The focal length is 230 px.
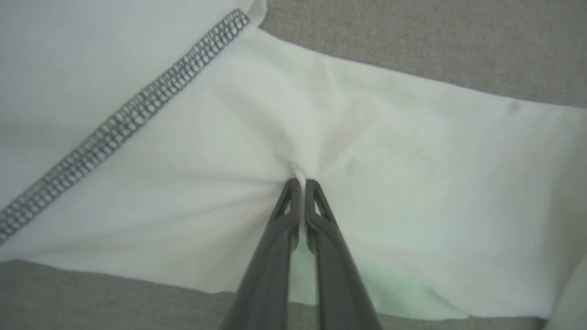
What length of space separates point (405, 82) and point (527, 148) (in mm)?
79

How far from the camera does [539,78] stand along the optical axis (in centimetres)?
12.0

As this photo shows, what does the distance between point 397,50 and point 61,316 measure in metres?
0.20

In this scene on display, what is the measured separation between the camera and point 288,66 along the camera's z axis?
10.4cm

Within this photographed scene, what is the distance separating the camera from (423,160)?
111 mm

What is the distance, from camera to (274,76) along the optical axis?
4.07 inches

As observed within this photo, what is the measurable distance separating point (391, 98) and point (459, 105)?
0.04 m

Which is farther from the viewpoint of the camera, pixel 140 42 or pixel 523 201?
pixel 523 201

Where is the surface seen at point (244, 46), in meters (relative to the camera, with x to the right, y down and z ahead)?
(-0.022, -0.054, 0.102)

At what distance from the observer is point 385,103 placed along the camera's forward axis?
10.8 centimetres

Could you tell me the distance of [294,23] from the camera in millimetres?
104

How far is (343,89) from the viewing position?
0.11 metres

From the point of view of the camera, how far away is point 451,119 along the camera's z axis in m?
0.11

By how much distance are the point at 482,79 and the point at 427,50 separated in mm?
35

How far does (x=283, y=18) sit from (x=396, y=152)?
0.08 meters

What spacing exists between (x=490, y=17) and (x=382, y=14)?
6.6cm

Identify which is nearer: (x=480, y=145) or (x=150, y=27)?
(x=150, y=27)

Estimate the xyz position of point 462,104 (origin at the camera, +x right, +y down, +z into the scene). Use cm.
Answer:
(8.7, -3.1, 11.4)

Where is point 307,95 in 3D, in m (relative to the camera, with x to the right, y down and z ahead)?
(0.007, -0.032, 0.105)

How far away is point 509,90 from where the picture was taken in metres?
0.12

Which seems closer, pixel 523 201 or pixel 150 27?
pixel 150 27
